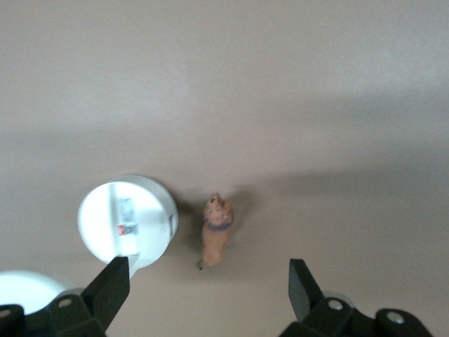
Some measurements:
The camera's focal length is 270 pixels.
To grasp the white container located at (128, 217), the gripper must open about 117 mm.
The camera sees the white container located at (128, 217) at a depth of 342 mm.
